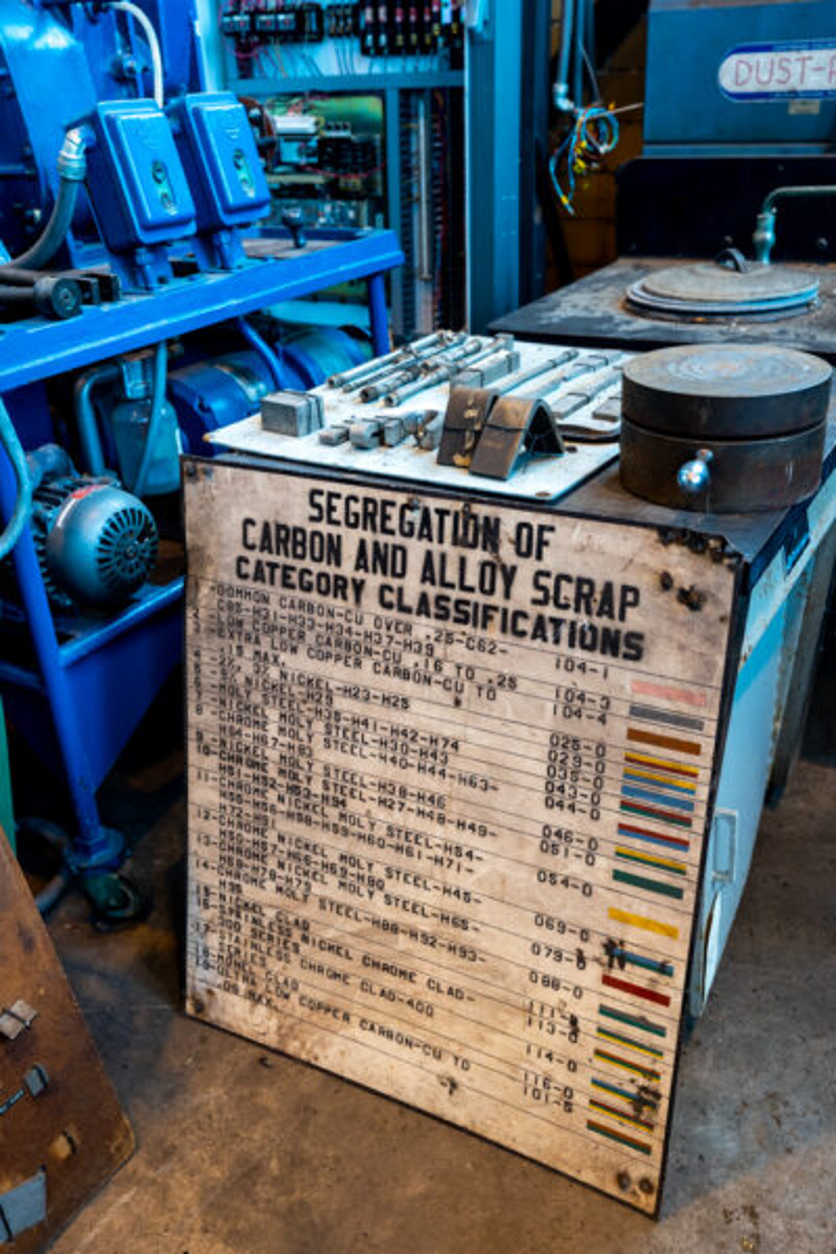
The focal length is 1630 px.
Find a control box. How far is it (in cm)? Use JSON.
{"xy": [136, 176], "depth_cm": 235.4}
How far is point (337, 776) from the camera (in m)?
2.022
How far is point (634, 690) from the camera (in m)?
1.829
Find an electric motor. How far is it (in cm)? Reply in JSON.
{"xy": [93, 540], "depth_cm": 224.3}
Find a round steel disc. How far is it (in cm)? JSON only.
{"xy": [724, 291], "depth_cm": 247.0}
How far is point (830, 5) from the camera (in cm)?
281.6
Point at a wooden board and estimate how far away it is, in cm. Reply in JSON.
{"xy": [450, 801], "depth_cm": 195.3}
